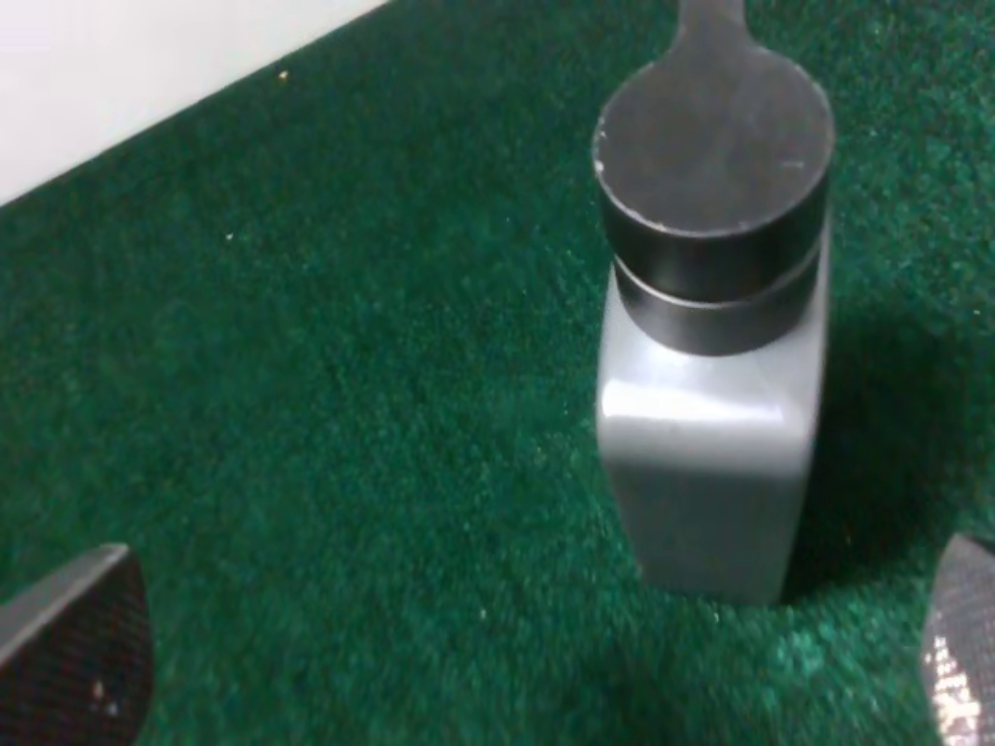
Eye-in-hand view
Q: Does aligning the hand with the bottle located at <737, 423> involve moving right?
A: Yes
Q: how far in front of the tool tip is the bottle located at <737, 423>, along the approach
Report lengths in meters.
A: Around 0.050 meters
